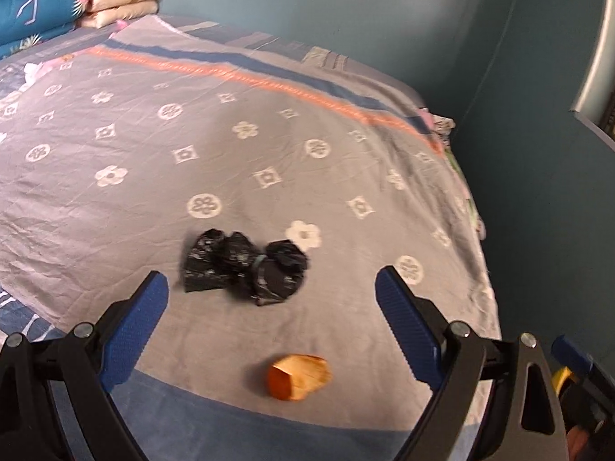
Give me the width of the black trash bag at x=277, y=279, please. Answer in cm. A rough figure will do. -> Looks like 5 cm.
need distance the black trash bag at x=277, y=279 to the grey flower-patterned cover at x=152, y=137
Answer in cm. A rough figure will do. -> Just about 32 cm.
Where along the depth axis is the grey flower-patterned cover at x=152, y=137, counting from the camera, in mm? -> That's 425 mm.
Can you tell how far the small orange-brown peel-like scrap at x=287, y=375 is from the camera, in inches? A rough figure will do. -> The camera is 7 in from the small orange-brown peel-like scrap at x=287, y=375.
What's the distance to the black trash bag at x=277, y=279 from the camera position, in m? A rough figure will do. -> 0.26 m from the camera.
